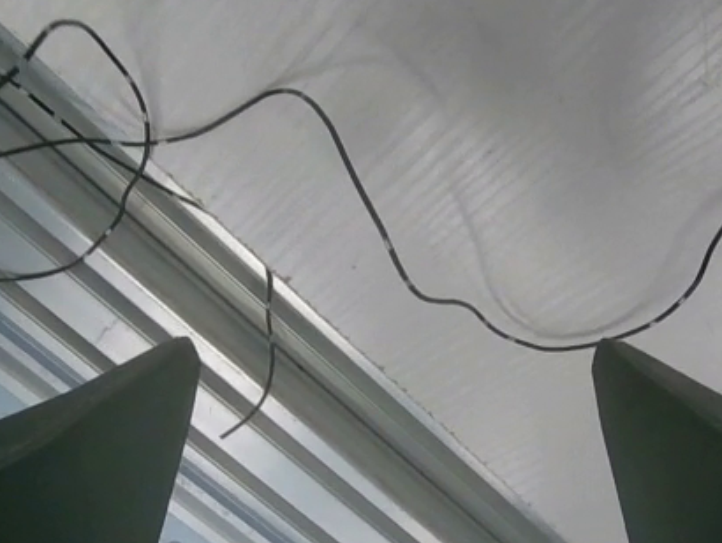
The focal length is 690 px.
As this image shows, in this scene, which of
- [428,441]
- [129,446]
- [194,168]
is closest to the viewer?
[129,446]

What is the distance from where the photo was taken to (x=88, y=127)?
213 millimetres

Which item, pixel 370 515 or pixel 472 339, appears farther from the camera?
pixel 370 515

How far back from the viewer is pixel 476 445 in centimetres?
24.5

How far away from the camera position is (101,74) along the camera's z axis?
0.664 feet

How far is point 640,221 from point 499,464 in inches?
4.19

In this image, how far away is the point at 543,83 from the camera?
6.95 inches

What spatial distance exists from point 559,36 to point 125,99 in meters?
0.123

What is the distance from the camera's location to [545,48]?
17.2cm

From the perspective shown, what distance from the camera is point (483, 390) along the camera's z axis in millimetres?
231

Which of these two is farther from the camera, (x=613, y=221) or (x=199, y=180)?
(x=199, y=180)

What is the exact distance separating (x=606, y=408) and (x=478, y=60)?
0.093 meters

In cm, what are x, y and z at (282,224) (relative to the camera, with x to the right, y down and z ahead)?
(-2.4, -1.4, 21.5)

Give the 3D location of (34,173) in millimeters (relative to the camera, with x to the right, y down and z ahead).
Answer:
(-105, -31, 225)

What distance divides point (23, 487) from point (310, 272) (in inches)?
5.54

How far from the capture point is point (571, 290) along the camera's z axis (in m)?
0.205

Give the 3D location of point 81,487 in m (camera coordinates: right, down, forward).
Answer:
(-0.040, 0.031, 0.101)

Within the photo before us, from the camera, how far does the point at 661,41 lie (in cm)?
16.5

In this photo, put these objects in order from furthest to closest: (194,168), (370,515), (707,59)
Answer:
(370,515) → (194,168) → (707,59)

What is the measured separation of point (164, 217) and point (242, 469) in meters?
0.111

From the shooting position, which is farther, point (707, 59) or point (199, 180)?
point (199, 180)

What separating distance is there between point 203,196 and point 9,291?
0.091 metres

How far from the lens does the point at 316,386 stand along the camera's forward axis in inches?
9.71
